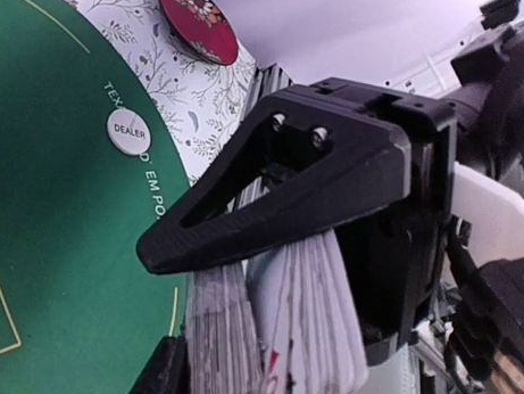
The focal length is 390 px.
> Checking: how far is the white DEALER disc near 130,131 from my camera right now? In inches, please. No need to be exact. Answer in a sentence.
Along the camera's viewing axis, the white DEALER disc near 130,131 is 14 in out.
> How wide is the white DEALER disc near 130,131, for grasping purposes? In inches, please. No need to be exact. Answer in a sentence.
From the image, the width of the white DEALER disc near 130,131 is estimated at 2 in.
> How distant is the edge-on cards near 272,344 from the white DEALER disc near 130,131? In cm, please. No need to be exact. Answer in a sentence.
The segment joining the white DEALER disc near 130,131 and the edge-on cards near 272,344 has a length of 30 cm.
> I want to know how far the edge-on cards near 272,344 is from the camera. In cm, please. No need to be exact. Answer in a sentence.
The range from the camera to the edge-on cards near 272,344 is 8 cm.
